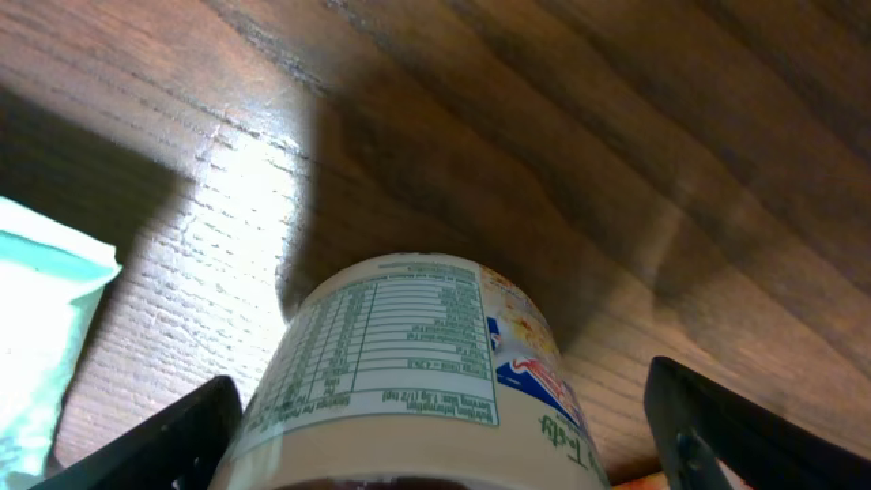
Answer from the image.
1. In the wrist camera image, what side-to-side and up-down translation aligns the tool tip with the tub at pixel [423, 374]? No need to be exact. Write numbers in words.
Left zero centimetres; up three centimetres
2. Depth of the tub at pixel [423, 374] from the viewer? No need to be exact. Write numbers in words.
Seven centimetres
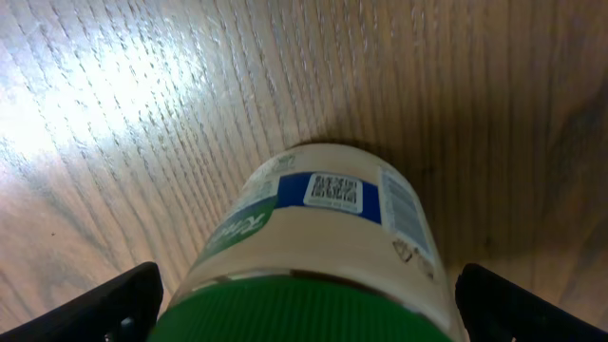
3. In the wrist camera image, what side-to-side and up-down translation aligns the tool tip with the jar at pixel [327, 237]? No need to be exact. Write numbers in words.
Right one centimetre; up three centimetres
4. Depth of the jar at pixel [327, 237] from the viewer? No need to be exact. Write numbers in words.
Six centimetres
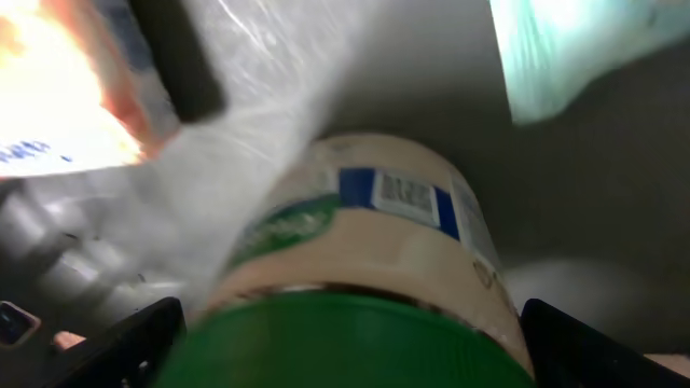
5. In the wrist camera image, what side-to-side and up-down translation aligns the tool tip with the canister at pixel [377, 243]? No need to be exact. Write numbers in words.
Right one centimetre; up four centimetres
6. Depth of the green plastic lid at pixel [356, 345] from the viewer? No need to be exact. Write numbers in words.
Five centimetres
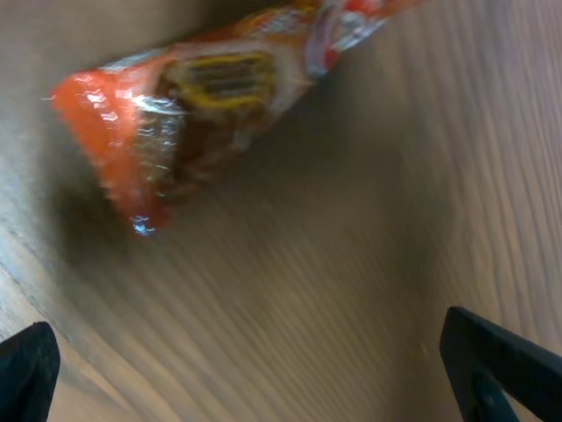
7. In the wrist camera image, what side-to-side and up-down translation aligns the tool tip with the orange snack packet at pixel [203, 95]? No need to be exact. Write numbers in words.
Left one centimetre; up five centimetres
8. Depth of the orange snack packet at pixel [203, 95] from the viewer? No need to be exact. Write numbers in words.
Twelve centimetres
